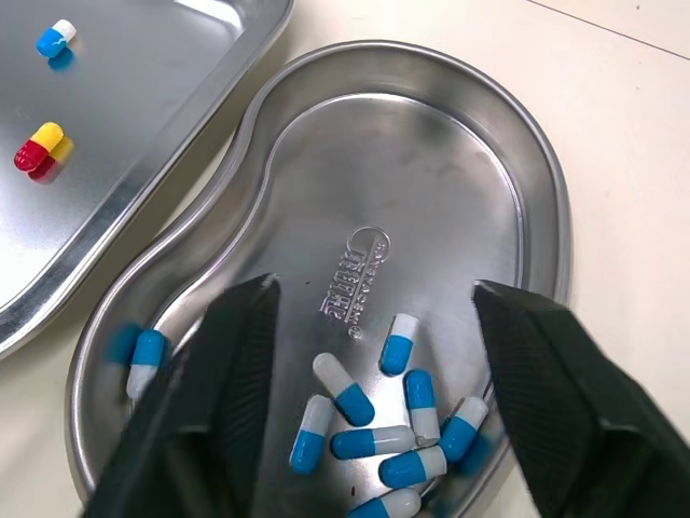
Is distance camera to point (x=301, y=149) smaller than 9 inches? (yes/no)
yes
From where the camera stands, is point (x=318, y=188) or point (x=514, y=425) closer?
point (x=514, y=425)
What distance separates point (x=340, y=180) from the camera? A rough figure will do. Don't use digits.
six inches
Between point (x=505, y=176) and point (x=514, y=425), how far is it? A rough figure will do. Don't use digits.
four inches
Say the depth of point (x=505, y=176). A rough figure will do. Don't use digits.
six inches
